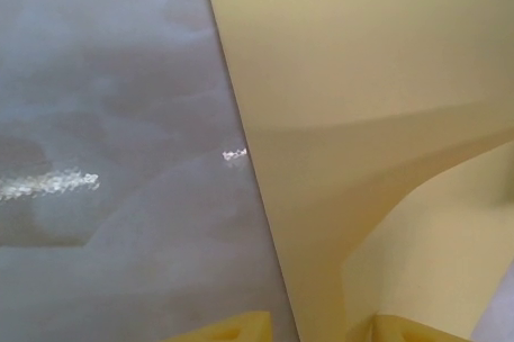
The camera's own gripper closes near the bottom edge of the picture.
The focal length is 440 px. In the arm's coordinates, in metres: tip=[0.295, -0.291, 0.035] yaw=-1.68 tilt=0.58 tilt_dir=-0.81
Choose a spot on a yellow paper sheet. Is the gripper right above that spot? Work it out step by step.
Yellow paper sheet: at (415, 83)
Going straight down, the gripper lands at: (291, 304)
Error right in the picture: about 0.035 m
Error up in the picture: about 0.058 m
Picture right, in the arm's axes = (cos(yaw), sin(yaw)) = (cos(-1.68), sin(-1.68)) = (-0.109, -0.994)
Picture up, in the arm's axes = (-sin(yaw), cos(yaw)) = (0.994, -0.109)
Move = error right * picture right + error up * picture up = 0.035 * (-0.109, -0.994) + 0.058 * (0.994, -0.109) = (0.054, -0.041) m
Target = tip + move = (0.295, -0.291) + (0.054, -0.041) = (0.349, -0.332) m
Length of the move = sqrt(0.054^2 + (-0.041)^2) = 0.068 m
Lined up (within 0.02 m)? 0.068 >= 0.02, so no
